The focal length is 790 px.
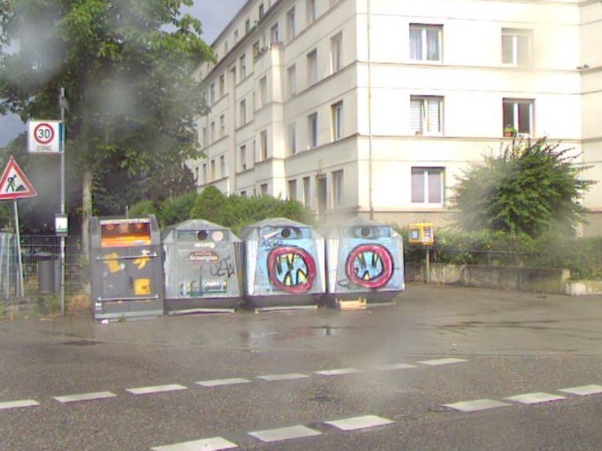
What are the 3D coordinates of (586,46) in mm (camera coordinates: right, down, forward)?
(12659, -7706, 36702)

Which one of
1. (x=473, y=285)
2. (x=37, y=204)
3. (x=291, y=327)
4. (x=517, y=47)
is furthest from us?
(x=517, y=47)

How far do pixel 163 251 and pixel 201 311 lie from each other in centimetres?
122

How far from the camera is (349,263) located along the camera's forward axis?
48.8 ft

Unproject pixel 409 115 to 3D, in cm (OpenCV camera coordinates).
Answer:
(464, -461, 3510)

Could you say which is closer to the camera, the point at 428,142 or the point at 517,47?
the point at 428,142

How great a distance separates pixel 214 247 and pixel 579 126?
27.2 meters

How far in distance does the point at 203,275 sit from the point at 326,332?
2.50 m

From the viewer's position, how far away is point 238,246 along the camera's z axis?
1456 centimetres

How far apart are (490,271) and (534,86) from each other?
802 inches

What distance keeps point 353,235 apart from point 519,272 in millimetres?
4713

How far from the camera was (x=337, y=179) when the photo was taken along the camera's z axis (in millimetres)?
36751

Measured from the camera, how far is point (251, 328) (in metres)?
14.3

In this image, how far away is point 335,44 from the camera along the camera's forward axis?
37.5 m

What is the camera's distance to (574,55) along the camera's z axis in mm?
37067

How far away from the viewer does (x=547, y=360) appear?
873 centimetres

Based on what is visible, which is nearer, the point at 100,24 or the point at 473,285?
the point at 100,24

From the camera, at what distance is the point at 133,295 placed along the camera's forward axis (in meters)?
13.5

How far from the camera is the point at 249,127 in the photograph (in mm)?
50993

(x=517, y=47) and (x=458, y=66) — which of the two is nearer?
(x=458, y=66)

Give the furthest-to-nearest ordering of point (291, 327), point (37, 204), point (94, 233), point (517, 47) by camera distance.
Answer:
point (517, 47) > point (37, 204) > point (291, 327) > point (94, 233)

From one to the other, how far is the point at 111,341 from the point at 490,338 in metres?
6.41

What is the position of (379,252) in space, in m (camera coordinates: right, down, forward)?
(1.43, 0.48, 15.04)
